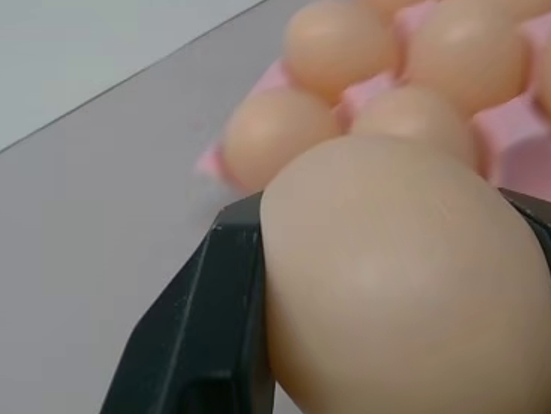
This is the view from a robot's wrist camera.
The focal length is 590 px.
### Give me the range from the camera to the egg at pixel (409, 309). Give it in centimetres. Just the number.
6.6

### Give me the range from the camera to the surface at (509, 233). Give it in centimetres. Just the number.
7.1

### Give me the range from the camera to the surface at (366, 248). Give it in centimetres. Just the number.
7.0

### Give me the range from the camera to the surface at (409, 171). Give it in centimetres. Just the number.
7.6

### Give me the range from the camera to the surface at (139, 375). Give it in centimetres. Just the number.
6.5

